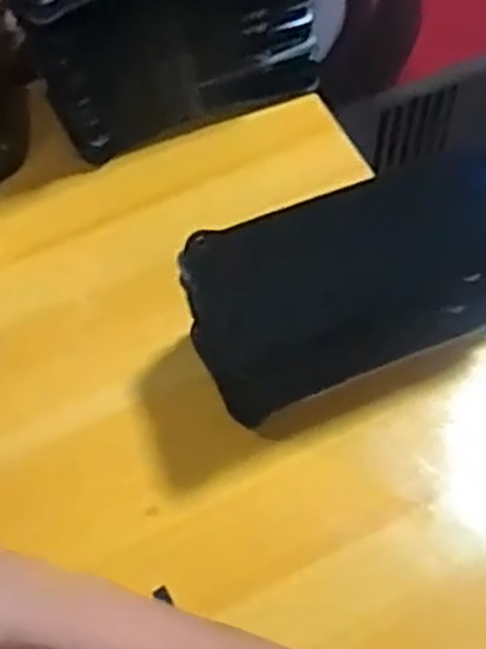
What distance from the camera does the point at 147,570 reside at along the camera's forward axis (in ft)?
1.546

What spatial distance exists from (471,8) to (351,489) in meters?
0.618

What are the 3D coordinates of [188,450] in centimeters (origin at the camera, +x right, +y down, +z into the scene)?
(-3.6, 8.6, 51.1)

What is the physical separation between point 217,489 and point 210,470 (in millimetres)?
14

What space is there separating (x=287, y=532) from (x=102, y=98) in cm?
36.0

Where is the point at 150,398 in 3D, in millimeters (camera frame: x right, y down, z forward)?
(-62, 53, 526)

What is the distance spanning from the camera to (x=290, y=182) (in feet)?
2.110

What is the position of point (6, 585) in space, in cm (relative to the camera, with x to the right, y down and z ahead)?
(-12.4, 13.7, 39.4)

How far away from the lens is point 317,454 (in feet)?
1.647

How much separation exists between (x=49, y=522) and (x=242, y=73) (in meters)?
0.381

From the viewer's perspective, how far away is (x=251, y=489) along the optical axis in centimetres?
49.6

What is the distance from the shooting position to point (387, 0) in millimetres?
818

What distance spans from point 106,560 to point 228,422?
12.1 cm

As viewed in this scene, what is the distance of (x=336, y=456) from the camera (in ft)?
1.636

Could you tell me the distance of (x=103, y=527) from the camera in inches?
18.94

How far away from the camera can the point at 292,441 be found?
1.676 ft

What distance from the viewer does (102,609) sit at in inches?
14.79

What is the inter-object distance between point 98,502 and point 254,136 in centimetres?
32.5
